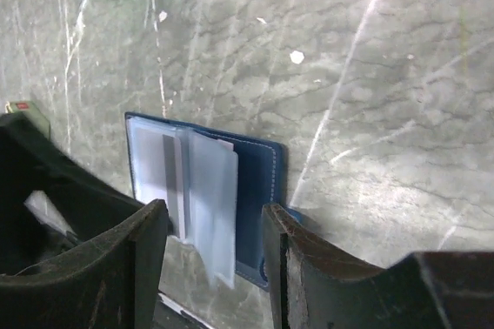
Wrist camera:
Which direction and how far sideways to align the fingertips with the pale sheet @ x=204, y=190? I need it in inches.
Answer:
0.5in left
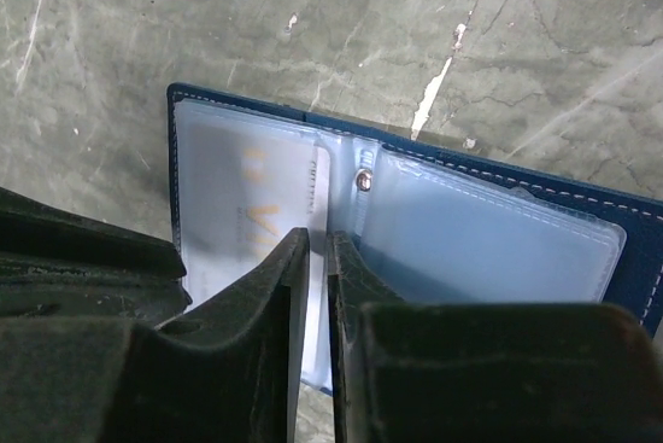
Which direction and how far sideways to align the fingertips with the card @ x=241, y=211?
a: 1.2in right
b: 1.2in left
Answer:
b
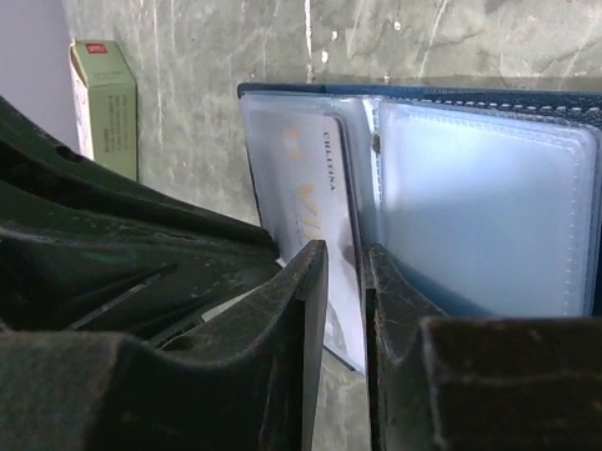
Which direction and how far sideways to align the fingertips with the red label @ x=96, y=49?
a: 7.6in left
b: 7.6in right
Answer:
a
